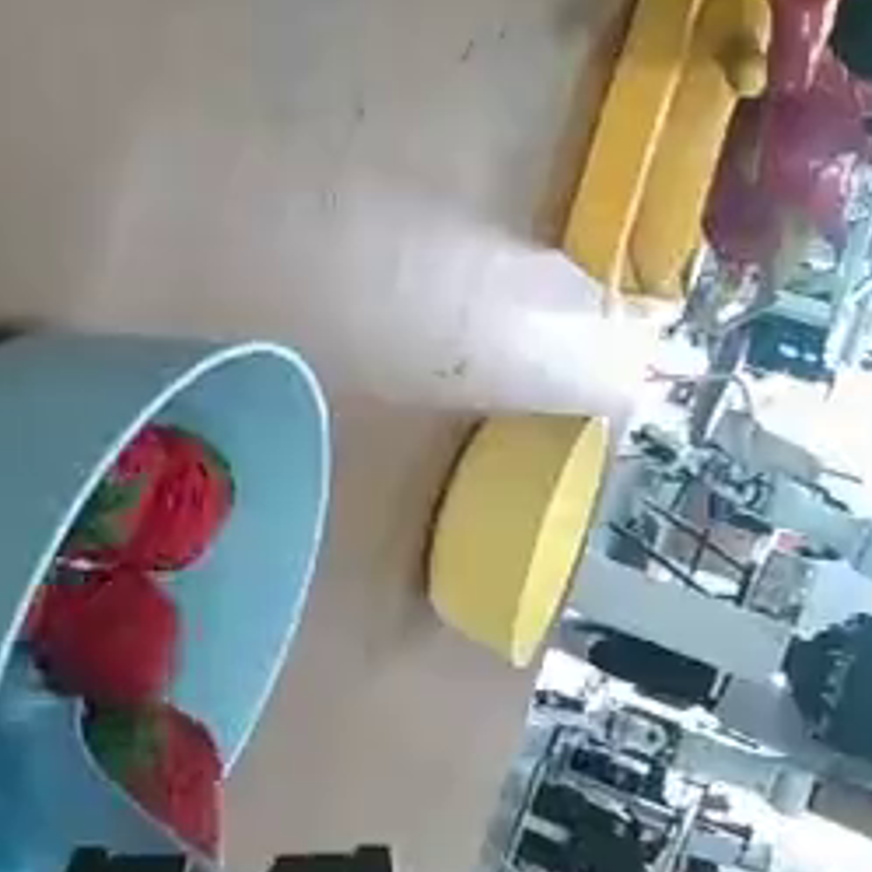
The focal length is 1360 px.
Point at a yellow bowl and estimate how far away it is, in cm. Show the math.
Pixel: (530, 474)
Edges: (469, 635), (553, 416)
Size in pixels = sqrt((553 - 469)^2 + (635 - 416)^2) = 235 px
Real size: about 10.0 cm
Distance from the camera = focal length * real size / size in pixels = 1360 * 10.0 / 235 = 57.9 cm
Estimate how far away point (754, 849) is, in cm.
682.7
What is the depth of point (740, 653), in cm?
253.3
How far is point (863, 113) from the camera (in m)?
0.709
